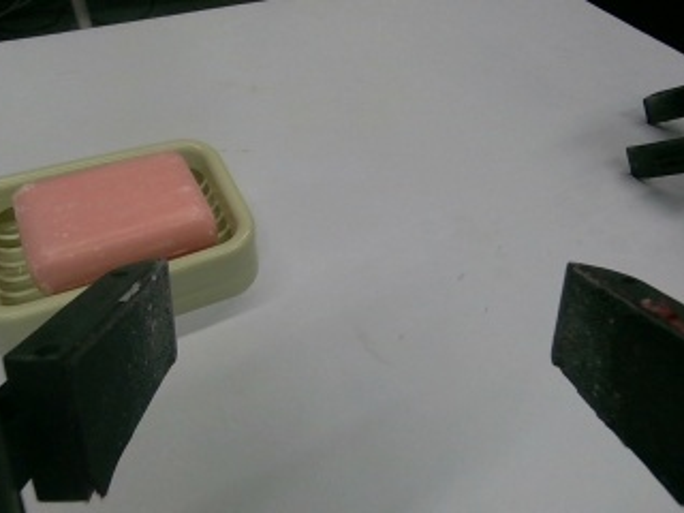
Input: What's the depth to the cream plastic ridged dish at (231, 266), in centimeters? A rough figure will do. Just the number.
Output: 21
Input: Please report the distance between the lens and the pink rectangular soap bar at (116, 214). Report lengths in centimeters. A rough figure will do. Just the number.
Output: 19
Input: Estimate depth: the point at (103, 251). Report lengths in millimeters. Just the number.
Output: 185
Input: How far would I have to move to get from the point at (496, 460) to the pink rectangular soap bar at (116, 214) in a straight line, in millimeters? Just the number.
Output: 193
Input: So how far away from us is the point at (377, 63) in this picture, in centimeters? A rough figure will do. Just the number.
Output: 38
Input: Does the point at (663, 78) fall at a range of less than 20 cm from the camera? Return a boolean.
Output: false
